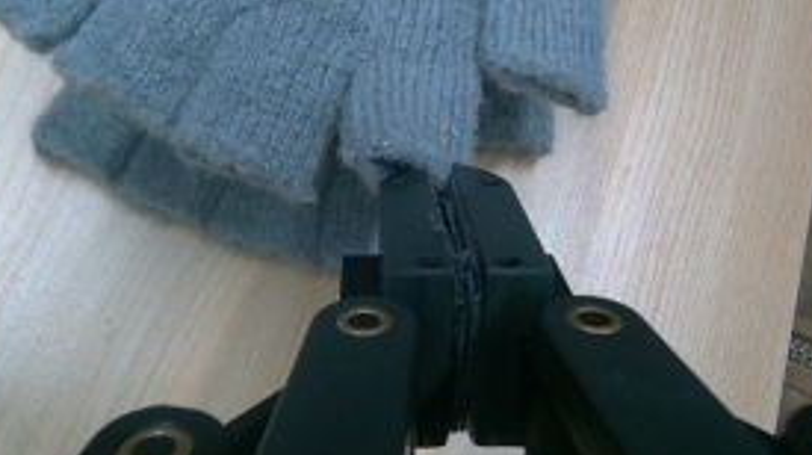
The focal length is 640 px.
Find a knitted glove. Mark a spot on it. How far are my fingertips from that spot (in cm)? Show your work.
Where the fingertips would meet: pixel (424, 205), depth ≈ 10.8 cm
Knitted glove: pixel (293, 13), depth ≈ 11.8 cm
Forward = object depth - fingertip depth = 11.8 - 10.8 = 1.0 cm
Right of the fingertips ≈ -2.4 cm
Down from the fingertips ≈ -3.6 cm
Distance = √(forward² + right² + down²) = √(1.0² + (-2.4)² + (-3.6)²) = 4.4 cm
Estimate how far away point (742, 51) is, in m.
0.180
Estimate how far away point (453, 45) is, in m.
0.121
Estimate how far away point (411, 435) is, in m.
0.065
